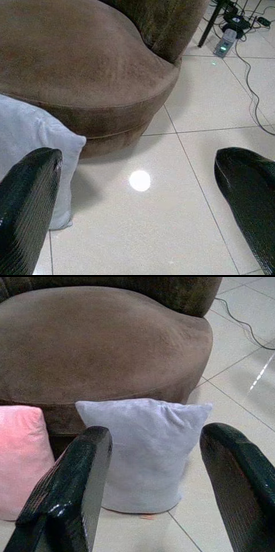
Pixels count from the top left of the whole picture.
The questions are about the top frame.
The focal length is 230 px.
[request] Tell me the distance from the viewpoint to the sofa seat seen at (x=53, y=64). I need it in cm. Just the number.
[reply] 56.0
[request] What's the distance from my viewpoint to point (x=239, y=154)? I need it in cm. Just the number.
[reply] 8.8
[request] I need to know if point (x=66, y=53) is closer than 90cm to the camera. (Y/N)
[reply] Y
[request] Is point (x=115, y=40) less than 30cm from the camera? (Y/N)
[reply] N
[request] Which one is more in the foreground, point (x=55, y=69) or point (x=186, y=168)?
[reply] point (x=55, y=69)
[request] Depth to point (x=128, y=238), please. I need it in cm. Just the number.
[reply] 77.7
